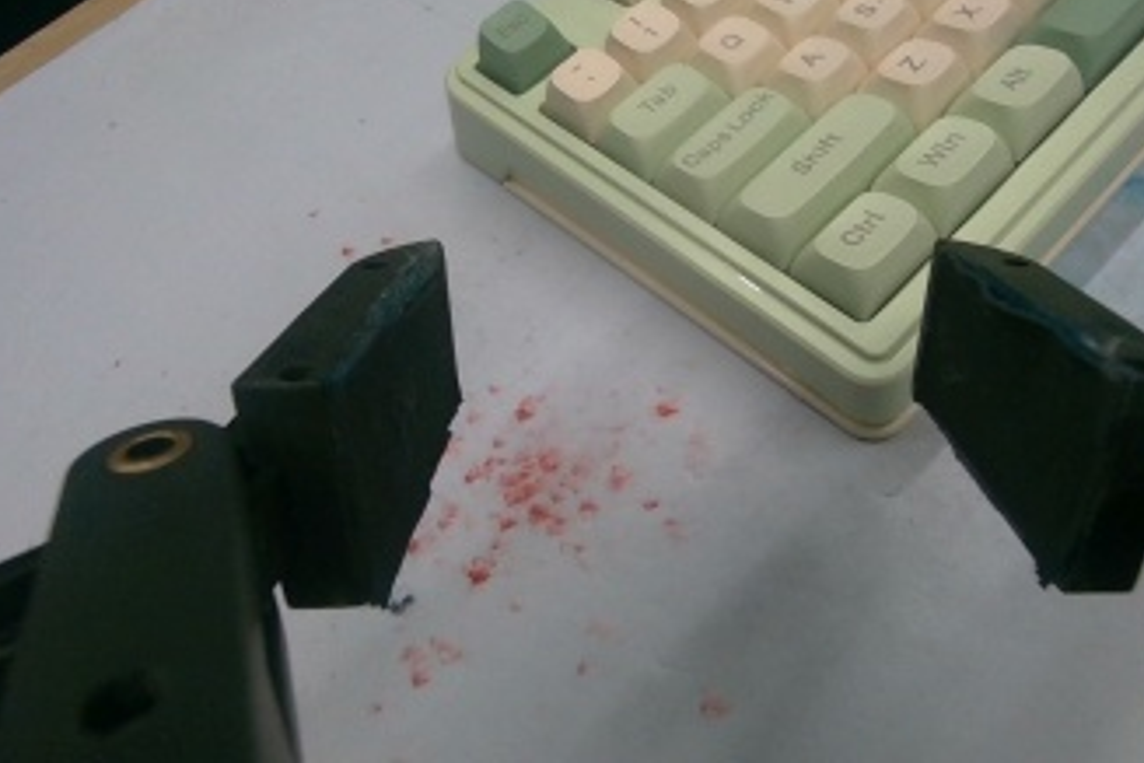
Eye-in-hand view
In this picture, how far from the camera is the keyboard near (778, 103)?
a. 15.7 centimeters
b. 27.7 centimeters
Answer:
a
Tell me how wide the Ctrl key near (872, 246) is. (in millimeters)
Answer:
22 millimeters.
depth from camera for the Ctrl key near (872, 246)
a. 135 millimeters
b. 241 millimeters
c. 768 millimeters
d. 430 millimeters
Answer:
a
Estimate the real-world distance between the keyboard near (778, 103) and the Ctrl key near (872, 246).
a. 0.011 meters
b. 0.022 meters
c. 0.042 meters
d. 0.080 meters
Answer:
c
